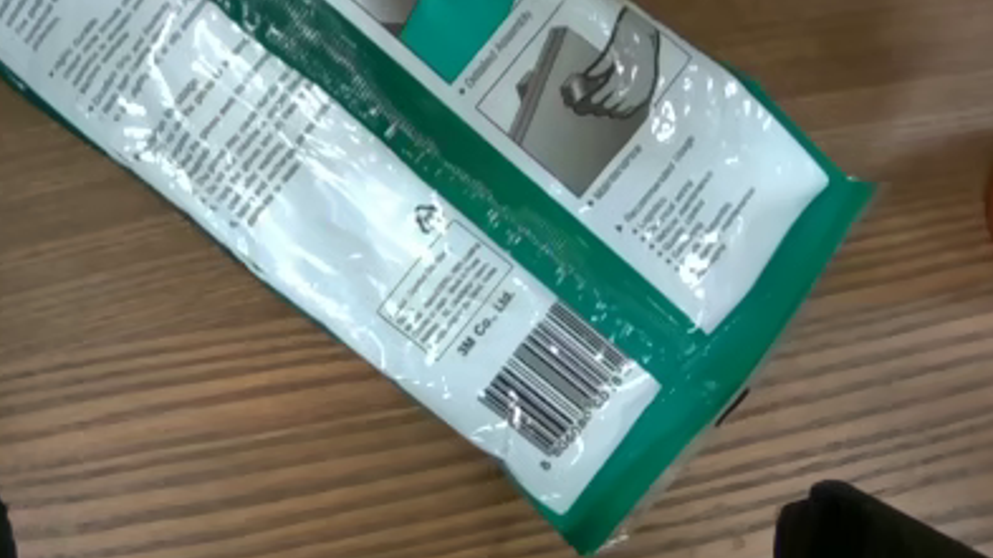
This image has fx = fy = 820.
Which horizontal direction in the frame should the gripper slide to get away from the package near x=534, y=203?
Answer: left
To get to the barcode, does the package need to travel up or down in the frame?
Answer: down
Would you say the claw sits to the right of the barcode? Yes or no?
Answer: no
